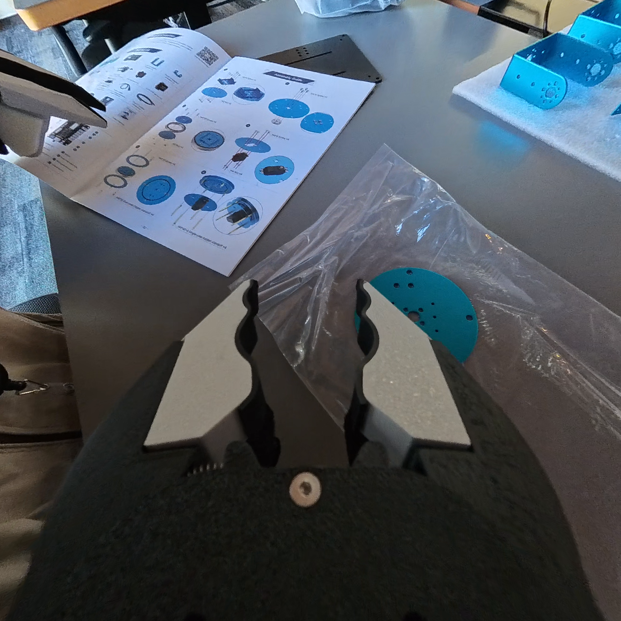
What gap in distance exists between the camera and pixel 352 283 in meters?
0.20

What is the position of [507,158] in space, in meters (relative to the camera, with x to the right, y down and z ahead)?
(0.176, -0.135, 0.232)

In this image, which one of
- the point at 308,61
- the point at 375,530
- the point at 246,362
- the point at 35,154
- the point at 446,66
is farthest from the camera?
the point at 308,61

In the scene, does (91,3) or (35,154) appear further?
(91,3)

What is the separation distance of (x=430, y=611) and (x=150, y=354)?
20.3 centimetres

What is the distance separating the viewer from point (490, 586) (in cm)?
3.9

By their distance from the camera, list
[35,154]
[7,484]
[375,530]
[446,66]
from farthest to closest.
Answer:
[446,66] → [35,154] → [7,484] → [375,530]

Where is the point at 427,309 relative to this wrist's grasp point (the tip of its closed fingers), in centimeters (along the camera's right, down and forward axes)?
(8.2, 1.4, 2.8)

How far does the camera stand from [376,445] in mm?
60

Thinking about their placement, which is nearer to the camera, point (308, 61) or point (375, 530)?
point (375, 530)

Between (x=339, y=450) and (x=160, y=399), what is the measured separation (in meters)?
0.11

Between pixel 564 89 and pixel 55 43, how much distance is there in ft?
13.57

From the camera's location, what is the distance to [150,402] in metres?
0.07

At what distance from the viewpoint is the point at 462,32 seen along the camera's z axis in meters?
0.33

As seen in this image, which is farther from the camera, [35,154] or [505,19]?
[505,19]

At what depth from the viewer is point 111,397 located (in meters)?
0.18

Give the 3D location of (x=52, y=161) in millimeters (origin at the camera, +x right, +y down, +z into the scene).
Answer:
(-269, -156, 272)

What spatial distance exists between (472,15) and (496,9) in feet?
0.11

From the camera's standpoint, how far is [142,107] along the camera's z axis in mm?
308

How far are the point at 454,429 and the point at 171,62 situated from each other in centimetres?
48.4

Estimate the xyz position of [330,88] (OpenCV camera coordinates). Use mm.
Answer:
(24, -261, 306)

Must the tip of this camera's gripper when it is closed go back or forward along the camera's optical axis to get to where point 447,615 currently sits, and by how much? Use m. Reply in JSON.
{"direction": "back", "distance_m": 0.116}

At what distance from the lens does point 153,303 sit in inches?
8.17

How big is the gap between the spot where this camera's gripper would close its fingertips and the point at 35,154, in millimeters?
288

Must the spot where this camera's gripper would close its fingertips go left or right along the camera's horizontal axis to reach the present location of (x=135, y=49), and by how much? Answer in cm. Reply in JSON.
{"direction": "left", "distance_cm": 23.7}

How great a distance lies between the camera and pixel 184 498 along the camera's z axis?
0.05 meters

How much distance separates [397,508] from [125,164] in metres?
0.37
